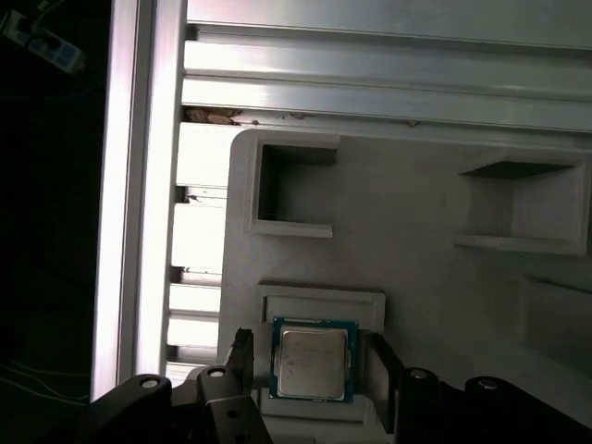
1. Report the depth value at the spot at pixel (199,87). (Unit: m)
Roughly 0.180 meters from the viewpoint.
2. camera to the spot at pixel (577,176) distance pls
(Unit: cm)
I'd say 13.4 centimeters.
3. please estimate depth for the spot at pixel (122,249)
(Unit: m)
About 0.181 meters from the camera.
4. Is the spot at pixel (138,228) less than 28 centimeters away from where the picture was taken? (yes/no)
Yes.
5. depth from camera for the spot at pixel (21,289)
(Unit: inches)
40.8 inches.
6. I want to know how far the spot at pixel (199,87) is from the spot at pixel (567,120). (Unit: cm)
18.1 centimeters or so.
